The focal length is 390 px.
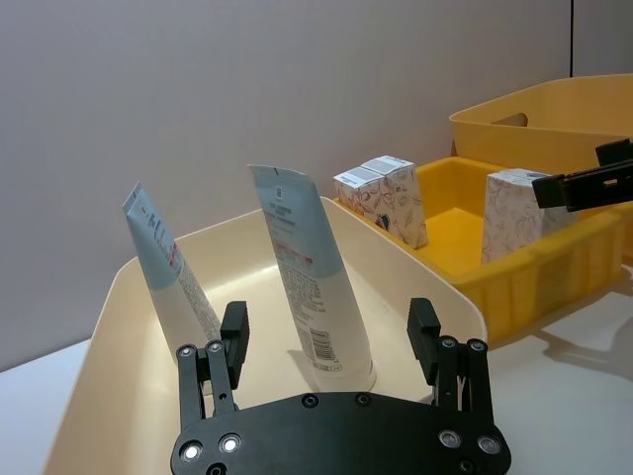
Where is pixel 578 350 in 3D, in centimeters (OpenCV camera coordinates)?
(18.5, 7.9, 27.2)

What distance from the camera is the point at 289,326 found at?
15.09 inches

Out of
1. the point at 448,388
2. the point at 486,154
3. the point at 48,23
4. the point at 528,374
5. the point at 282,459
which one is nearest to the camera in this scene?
the point at 282,459

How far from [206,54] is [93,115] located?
130mm

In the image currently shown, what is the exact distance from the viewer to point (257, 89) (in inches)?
16.95

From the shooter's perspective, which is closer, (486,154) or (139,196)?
(139,196)

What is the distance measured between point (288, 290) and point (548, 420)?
180 millimetres

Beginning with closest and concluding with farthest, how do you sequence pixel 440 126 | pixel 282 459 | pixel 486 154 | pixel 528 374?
1. pixel 282 459
2. pixel 528 374
3. pixel 486 154
4. pixel 440 126

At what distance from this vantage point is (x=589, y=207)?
20.9 cm

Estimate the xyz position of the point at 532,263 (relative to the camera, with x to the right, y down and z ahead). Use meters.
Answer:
(0.147, 0.017, 0.263)

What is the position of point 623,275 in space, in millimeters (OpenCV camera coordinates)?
(260, 31, 324)

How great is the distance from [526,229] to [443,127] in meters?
0.264

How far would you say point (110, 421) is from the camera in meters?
0.268

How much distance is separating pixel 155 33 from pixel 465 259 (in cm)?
39.0

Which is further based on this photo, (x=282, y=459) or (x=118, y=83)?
(x=118, y=83)

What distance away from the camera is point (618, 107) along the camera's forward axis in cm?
48.3

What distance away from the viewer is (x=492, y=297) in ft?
0.892

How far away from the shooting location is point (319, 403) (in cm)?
12.2

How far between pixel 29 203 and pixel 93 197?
0.199 ft

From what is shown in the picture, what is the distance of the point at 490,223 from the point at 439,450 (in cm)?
26.4

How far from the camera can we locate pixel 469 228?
0.463 meters

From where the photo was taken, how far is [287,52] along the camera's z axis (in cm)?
42.7

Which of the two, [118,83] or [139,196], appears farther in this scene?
[118,83]
